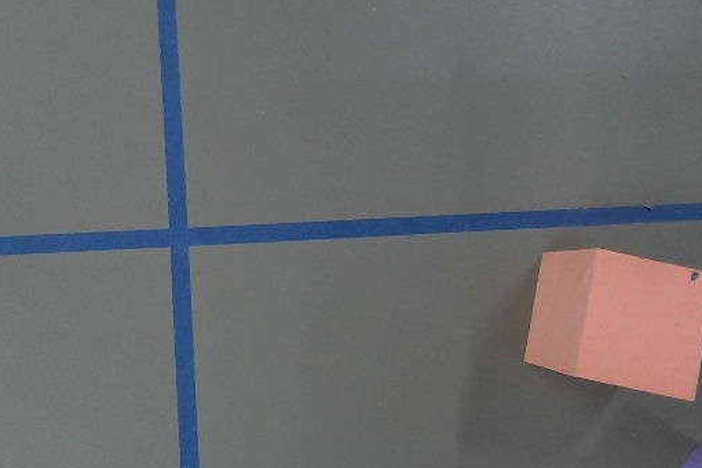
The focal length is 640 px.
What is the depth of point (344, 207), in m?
0.353
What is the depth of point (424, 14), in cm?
35.9
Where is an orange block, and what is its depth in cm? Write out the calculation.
Position in the image: (620, 320)
Edges: (607, 381), (633, 256)
Apparent size = sqrt((633 - 607)^2 + (381 - 256)^2) = 128 px
Physical size ≈ 6.0 cm
Depth = focal length * physical size / apparent size = 640 * 6.0 / 128 = 30.0 cm
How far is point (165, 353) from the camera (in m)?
0.344
